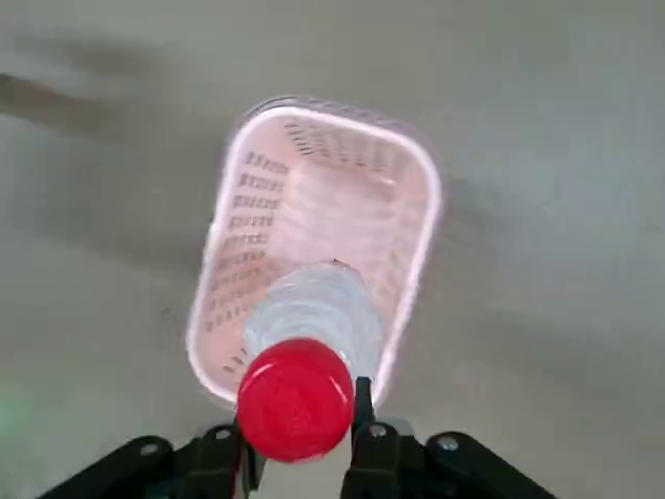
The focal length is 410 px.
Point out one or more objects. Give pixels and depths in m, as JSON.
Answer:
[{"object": "red cap", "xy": [295, 399], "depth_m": 0.106}]

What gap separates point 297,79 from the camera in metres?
0.522

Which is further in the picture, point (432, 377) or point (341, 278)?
point (432, 377)

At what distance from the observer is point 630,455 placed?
521 millimetres

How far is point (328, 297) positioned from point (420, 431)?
466mm

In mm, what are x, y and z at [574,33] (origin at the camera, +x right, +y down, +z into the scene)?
(288, -258, 480)

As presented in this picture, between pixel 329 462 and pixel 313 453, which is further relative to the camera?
pixel 329 462

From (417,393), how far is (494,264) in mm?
200

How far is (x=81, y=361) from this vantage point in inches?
23.46

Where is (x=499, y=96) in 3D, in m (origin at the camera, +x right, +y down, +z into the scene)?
(0.205, -0.189, 0.497)

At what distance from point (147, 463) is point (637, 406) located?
620 millimetres

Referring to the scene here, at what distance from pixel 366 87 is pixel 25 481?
0.771 meters

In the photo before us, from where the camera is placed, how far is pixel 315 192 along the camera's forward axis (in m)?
0.530

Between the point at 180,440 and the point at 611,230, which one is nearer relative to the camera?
the point at 611,230

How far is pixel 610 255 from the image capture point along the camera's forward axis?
0.500 metres

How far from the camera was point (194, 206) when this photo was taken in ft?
1.816

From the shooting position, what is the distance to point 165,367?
582mm

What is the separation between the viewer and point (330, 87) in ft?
1.702
